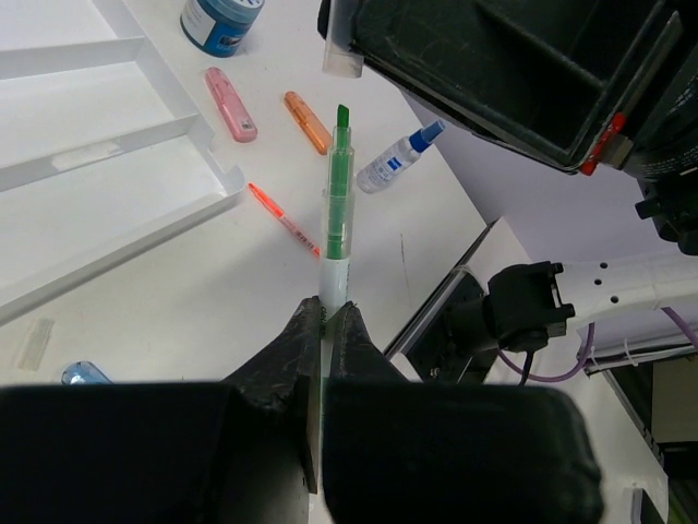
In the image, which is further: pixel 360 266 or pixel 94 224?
pixel 360 266

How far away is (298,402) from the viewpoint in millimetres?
71

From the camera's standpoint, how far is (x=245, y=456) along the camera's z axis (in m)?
0.050

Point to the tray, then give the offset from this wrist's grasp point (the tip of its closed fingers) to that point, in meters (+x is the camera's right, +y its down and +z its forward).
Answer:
(110,209), offset (-0.181, -0.061, 0.184)

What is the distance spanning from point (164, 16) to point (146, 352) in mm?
347

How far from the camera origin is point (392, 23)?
99mm

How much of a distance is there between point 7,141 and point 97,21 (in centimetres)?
15.5

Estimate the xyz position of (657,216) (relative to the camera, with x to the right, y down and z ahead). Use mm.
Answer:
(172, -28, 237)

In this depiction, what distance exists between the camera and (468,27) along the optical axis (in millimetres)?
109

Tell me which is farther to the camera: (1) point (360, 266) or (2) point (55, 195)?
(1) point (360, 266)

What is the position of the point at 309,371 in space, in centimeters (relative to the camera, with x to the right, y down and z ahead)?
(-0.8, 2.2, 8.9)

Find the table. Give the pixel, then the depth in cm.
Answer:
(197, 296), 35.4 cm

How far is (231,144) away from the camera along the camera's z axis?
43.5 centimetres

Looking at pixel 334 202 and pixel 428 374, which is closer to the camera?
pixel 334 202

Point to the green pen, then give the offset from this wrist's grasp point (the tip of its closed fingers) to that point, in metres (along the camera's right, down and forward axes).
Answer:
[339, 197], offset (0.003, -0.036, -0.030)

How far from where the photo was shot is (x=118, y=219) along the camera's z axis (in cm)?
33.4

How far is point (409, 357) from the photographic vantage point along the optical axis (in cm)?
47.4

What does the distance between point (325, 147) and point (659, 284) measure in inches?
14.63

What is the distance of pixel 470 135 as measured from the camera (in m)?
0.707

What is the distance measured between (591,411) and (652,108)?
727 mm
